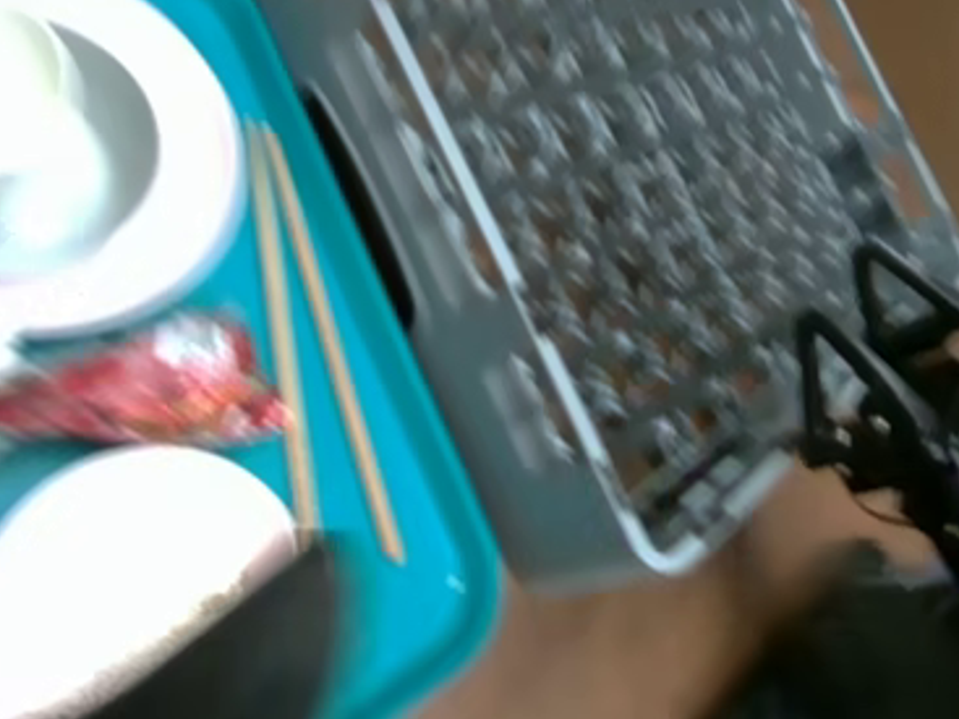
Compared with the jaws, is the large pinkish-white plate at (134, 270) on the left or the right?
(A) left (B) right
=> A
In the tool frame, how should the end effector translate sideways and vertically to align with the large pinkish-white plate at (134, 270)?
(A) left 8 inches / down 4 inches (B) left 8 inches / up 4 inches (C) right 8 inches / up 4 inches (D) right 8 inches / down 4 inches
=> A
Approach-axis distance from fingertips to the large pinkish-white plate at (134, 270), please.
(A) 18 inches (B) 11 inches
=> B
